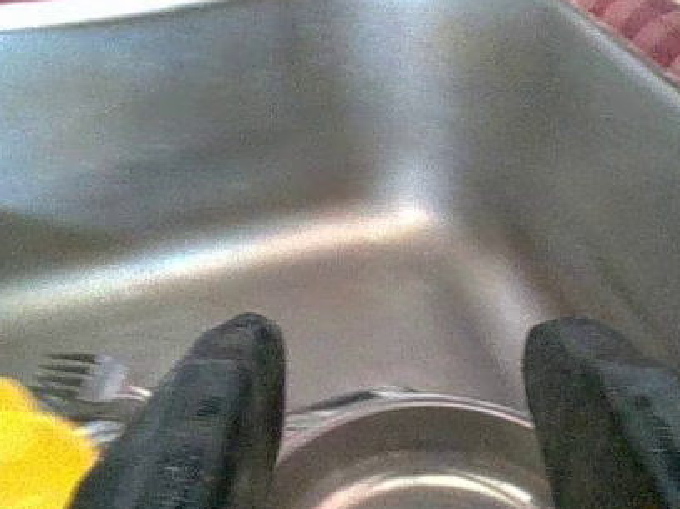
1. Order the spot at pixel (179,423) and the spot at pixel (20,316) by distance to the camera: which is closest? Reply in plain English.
The spot at pixel (179,423), by the look of it.
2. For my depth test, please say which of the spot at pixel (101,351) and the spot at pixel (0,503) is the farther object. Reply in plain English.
I'd go with the spot at pixel (101,351).
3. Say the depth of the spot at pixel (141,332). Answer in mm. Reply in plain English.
It's 322 millimeters away.
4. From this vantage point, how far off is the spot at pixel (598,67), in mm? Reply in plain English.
Roughly 228 millimeters.
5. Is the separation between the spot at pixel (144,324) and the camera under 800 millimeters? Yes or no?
Yes.
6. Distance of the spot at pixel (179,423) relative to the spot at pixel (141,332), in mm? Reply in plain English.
My estimate is 269 millimeters.
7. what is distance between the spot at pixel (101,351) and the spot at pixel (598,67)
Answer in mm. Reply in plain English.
roughly 247 millimeters
